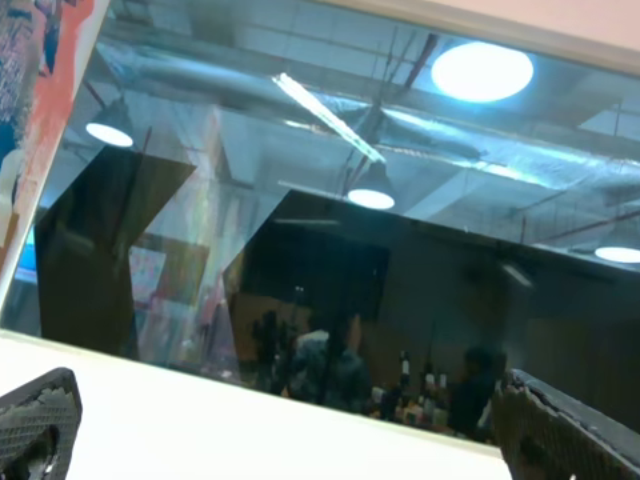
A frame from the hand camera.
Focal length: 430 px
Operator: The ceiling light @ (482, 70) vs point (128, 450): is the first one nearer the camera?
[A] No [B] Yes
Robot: [A]
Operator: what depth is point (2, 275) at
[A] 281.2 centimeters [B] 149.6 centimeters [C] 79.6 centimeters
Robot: [C]
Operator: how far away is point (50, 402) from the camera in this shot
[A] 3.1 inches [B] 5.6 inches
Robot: [A]
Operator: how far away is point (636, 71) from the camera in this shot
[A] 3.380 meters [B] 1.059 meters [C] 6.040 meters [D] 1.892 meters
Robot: [B]
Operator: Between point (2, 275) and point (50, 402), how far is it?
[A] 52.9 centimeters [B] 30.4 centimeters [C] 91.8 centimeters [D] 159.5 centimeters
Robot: [C]
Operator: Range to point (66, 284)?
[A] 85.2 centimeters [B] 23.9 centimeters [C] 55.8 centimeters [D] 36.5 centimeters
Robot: [A]
